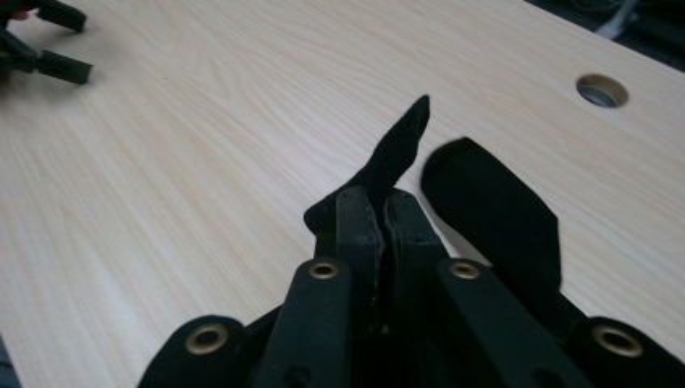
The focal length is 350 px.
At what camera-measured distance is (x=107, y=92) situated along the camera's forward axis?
1.153 feet

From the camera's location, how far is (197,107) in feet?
1.117

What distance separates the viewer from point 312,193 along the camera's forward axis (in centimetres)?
29.2

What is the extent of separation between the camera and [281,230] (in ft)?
0.904

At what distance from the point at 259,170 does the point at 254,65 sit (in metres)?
0.136

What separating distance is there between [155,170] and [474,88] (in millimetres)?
312

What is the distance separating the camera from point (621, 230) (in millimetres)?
275

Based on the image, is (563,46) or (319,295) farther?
(563,46)

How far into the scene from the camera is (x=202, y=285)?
0.831 ft

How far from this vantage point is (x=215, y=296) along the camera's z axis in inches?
9.80

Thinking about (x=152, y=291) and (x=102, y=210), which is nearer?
(x=152, y=291)

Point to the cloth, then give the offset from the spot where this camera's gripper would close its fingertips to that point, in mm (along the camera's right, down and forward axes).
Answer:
(493, 214), offset (112, 10, 167)

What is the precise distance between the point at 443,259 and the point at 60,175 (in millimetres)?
348

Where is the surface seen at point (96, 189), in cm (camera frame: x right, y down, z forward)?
(-20.7, -0.3, 29.3)

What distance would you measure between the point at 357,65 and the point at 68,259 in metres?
0.310

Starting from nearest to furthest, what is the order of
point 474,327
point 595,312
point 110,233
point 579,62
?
point 474,327
point 595,312
point 110,233
point 579,62

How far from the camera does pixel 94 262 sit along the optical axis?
10.31 inches

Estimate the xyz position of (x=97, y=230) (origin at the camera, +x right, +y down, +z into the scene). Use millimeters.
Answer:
(-192, 29, 275)
